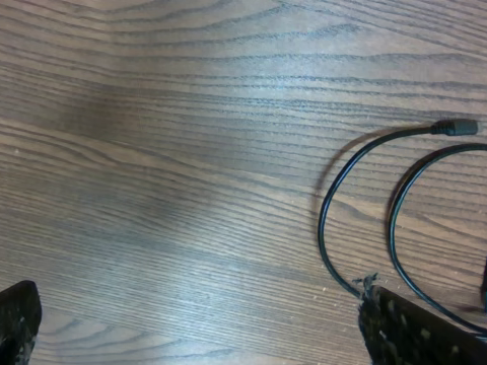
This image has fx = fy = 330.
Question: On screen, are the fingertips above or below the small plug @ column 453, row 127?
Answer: below

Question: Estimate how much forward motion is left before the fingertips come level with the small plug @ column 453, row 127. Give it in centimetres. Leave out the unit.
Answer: 16.9

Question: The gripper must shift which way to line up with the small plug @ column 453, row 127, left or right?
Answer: right

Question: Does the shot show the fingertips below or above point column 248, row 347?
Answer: above

